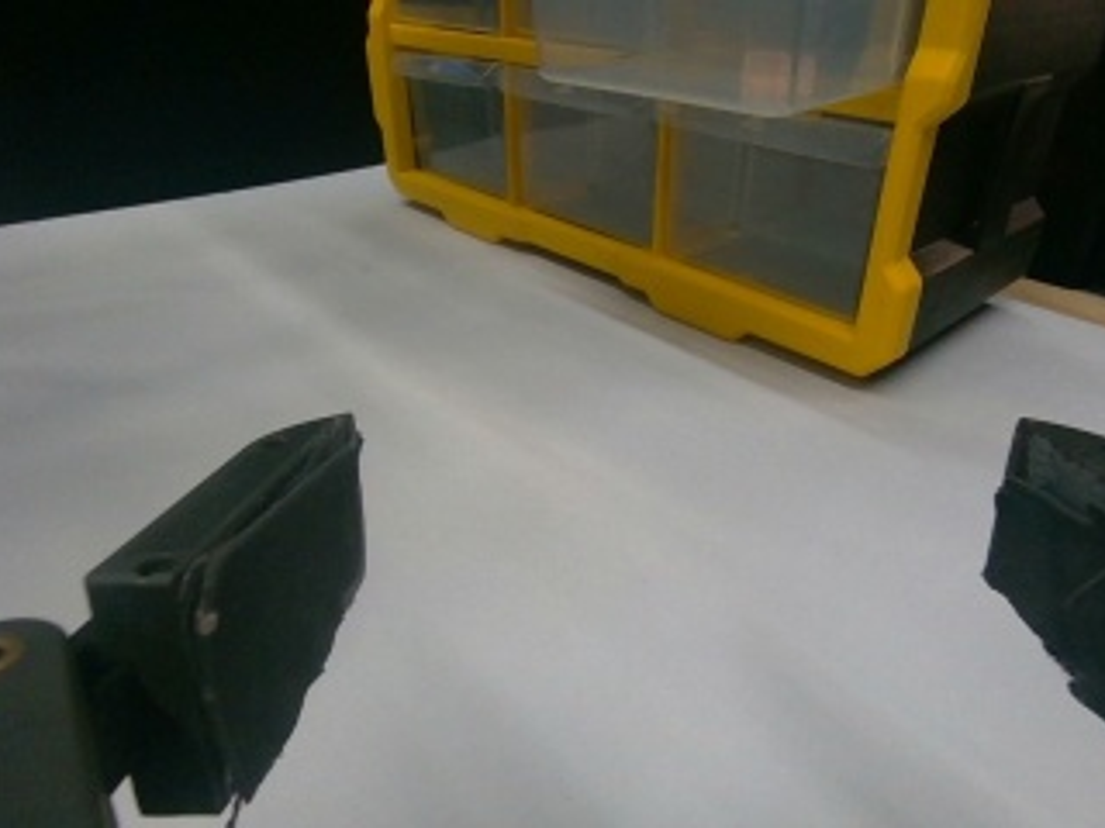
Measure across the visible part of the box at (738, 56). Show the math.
Physical size: about 13.3 cm
Endpoints: (543, 56), (906, 56)
Size in the image = 906 - 543 = 363 px
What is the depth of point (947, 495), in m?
0.262
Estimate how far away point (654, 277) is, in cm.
38.5
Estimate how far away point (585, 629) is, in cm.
20.9
